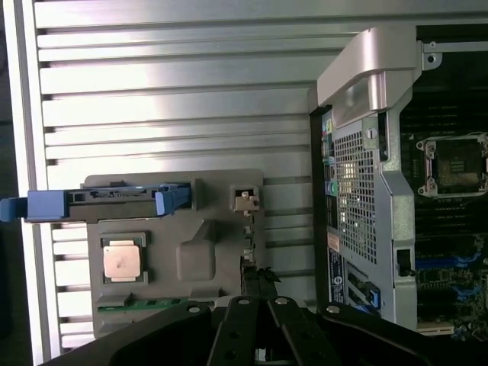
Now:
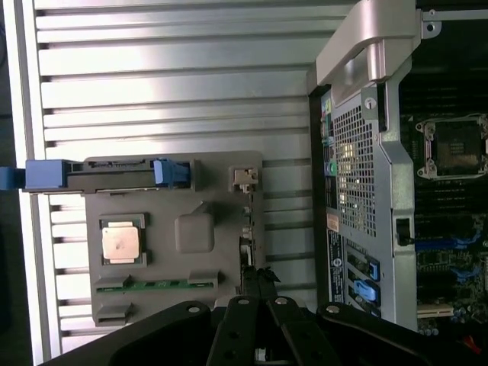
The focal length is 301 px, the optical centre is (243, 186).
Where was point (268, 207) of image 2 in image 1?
[269, 224]
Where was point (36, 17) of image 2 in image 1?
[37, 36]
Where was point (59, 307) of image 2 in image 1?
[60, 324]
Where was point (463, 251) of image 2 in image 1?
[464, 269]
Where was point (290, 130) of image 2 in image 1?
[291, 147]
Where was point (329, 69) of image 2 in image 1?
[330, 93]
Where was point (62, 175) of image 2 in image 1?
[64, 206]
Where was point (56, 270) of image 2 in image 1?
[57, 287]
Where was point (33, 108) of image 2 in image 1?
[34, 127]
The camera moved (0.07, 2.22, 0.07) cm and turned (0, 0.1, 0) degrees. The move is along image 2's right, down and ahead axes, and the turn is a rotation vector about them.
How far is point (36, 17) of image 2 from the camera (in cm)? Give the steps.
Match in image 1: (37, 36)
Lens distortion: small
Corrected for the turn = (37, 36) rotated by (0, -0.1, 0) degrees = (36, 36)
Disparity in y = 36 − 17 = 19 px
Pixels from centre = 36 − 186 = -150 px
Depth = (focal length × move down − pixels from centre × move ahead) ÷ disparity = (301 × 2.22 − (-150) × 0.07) ÷ 19 = (668.22 − (-10.5)) ÷ 19 = 678.72 ÷ 19 = 35.7 cm
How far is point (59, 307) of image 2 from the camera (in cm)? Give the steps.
Match in image 1: (60, 324)
Lens distortion: small
Corrected for the turn = (60, 324) rotated by (0, -0.1, 0) degrees = (59, 324)
Disparity in y = 324 − 307 = 17 px
Pixels from centre = 324 − 186 = 138 px
Depth = (focal length × move down − pixels from centre × move ahead) ÷ disparity = (301 × 2.22 − 138 × 0.07) ÷ 17 = (668.22 − 9.66) ÷ 17 = 658.56 ÷ 17 = 38.7 cm
